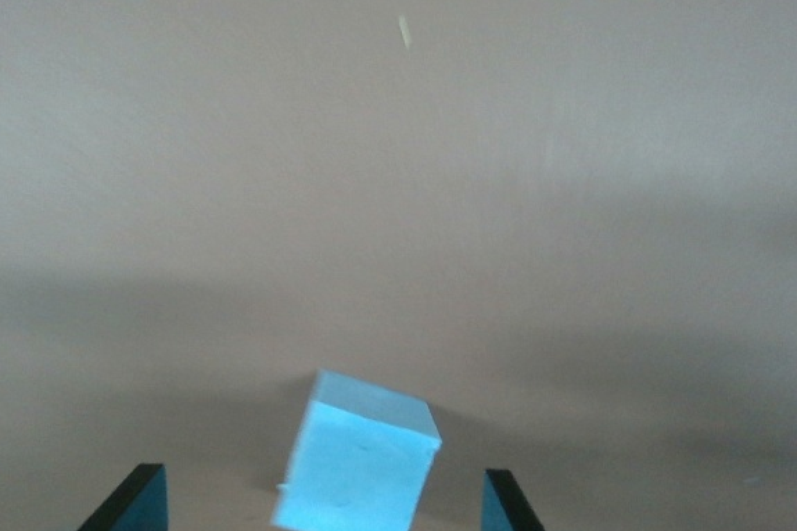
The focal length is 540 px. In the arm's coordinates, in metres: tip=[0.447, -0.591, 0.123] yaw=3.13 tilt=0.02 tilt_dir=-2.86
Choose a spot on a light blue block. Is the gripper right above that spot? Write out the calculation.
Light blue block: at (369, 442)
Where the gripper would land: (333, 427)
Offset right in the image ~ 0.016 m
Offset up in the image ~ -0.007 m
Image right, in the arm's axes = (cos(yaw), sin(yaw)) = (cos(3.13), sin(3.13)) = (-1.000, 0.012)
Image up, in the arm's axes = (-sin(yaw), cos(yaw)) = (-0.012, -1.000)
Move = offset right * image right + offset up * image up = 0.016 * (-1.000, 0.012) + (-0.007) * (-0.012, -1.000) = (-0.016, 0.007) m
New position = tip + move = (0.447, -0.591) + (-0.016, 0.007) = (0.431, -0.584) m
Length of the move = sqrt((-0.016)**2 + 0.007**2) = 0.017 m
Lined up (within 0.02 m)? 0.017 < 0.02, so yes
